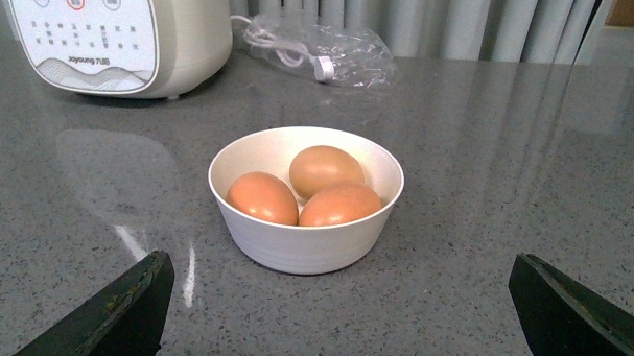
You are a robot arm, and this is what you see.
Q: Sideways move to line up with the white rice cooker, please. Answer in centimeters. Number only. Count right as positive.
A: -17.7
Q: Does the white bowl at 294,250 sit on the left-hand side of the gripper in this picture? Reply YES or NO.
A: YES.
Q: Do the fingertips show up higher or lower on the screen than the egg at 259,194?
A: Lower.
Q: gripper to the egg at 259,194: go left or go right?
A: left
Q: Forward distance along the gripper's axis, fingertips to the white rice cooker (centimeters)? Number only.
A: 33.1
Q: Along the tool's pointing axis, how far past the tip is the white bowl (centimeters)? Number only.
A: 9.3
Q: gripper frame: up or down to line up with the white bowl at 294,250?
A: down
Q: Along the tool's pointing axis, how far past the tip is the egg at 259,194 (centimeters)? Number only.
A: 12.7
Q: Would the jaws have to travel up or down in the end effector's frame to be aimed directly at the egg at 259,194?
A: down
